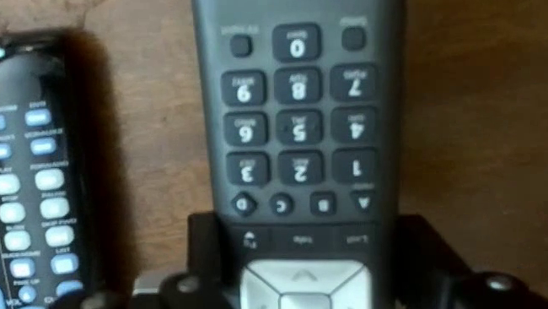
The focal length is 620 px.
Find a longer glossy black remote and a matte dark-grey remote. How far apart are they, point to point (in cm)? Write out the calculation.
Longer glossy black remote: pixel (16, 184), depth ≈ 20.8 cm
Matte dark-grey remote: pixel (303, 100), depth ≈ 14.7 cm
Offset across the image ≈ 8.9 cm
Depth offset = 20.8 − 14.7 = 6.1 cm
Straight-line distance = √(offset across the image² + depth offset²) = √(8.9² + 6.1²) = 10.8 cm
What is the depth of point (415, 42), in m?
0.21
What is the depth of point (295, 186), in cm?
15.4
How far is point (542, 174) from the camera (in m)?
0.21
